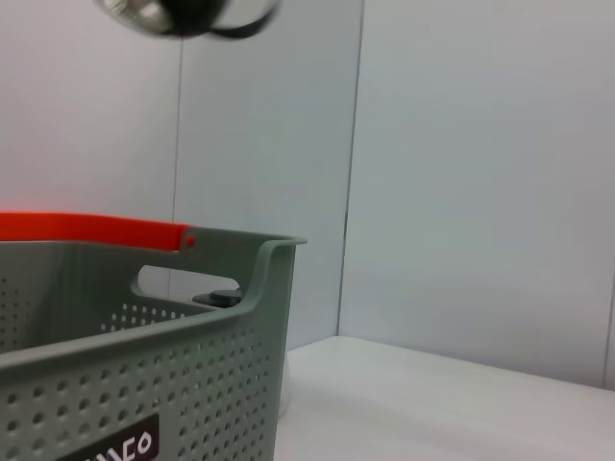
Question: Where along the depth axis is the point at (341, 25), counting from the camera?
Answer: about 0.859 meters

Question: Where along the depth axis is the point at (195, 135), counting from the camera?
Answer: about 0.640 meters

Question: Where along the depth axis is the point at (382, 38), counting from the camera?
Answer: about 0.891 meters

